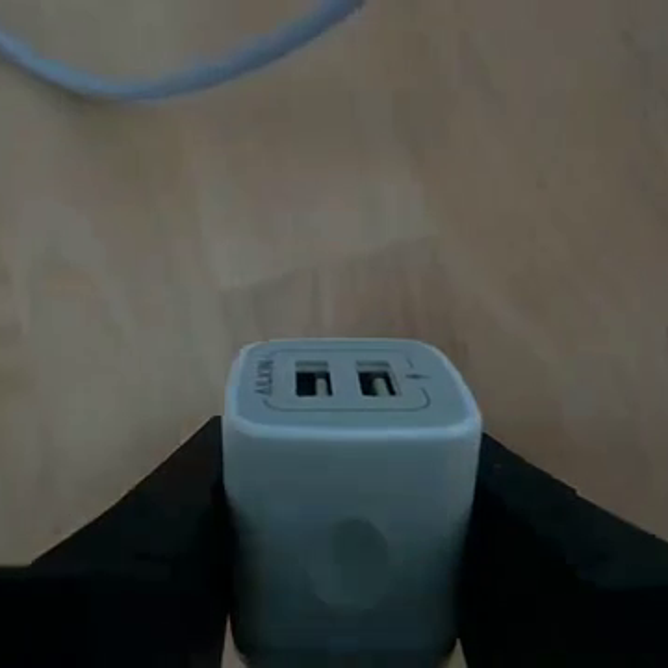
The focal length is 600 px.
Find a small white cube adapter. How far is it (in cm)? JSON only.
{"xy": [353, 425], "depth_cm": 7.2}
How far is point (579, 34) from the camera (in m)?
0.115
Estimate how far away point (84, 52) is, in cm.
13.3
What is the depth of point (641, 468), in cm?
10.7
